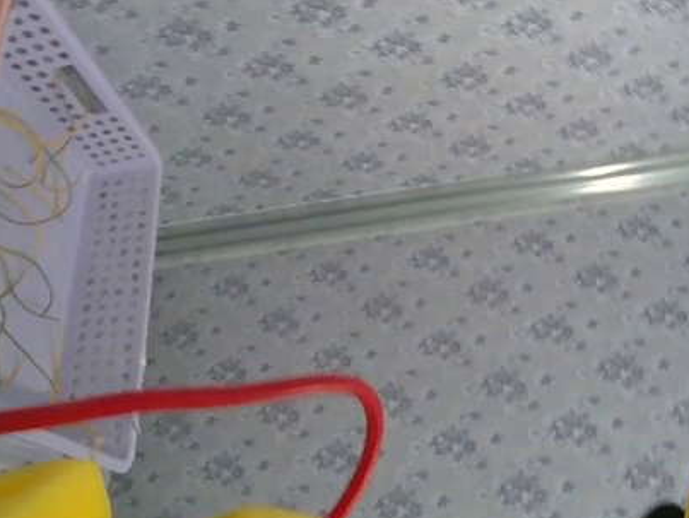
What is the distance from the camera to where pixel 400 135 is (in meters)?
0.773

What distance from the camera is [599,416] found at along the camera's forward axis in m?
0.709

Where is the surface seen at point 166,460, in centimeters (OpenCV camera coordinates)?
(-20.3, 23.1, 78.6)

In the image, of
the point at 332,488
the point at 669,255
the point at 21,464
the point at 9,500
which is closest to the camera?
the point at 9,500

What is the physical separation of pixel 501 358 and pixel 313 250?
0.282 meters

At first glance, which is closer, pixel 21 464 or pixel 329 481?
pixel 21 464

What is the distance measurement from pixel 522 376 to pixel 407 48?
14.91 inches

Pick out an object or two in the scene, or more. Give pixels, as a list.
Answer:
- red cable [139, 402]

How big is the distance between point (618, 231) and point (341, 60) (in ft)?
1.325

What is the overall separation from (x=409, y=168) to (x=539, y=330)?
250 millimetres

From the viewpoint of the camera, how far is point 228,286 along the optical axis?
88.6 centimetres

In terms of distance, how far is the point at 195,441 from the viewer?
2.590 feet

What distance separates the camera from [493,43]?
0.658 m

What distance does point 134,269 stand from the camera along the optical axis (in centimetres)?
68.2

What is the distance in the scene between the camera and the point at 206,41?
0.646m

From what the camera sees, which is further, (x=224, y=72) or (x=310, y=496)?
(x=310, y=496)

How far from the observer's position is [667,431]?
0.685 m

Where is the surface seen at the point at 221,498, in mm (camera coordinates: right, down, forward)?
(-135, 263, 752)
